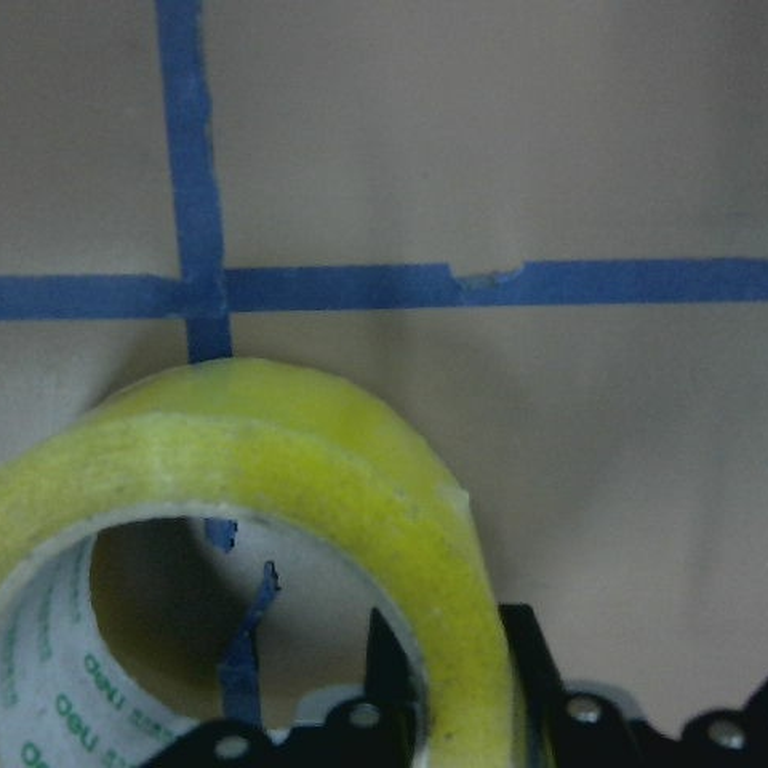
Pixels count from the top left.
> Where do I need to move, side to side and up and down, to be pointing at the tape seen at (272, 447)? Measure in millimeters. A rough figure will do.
left: 31 millimeters and up: 52 millimeters
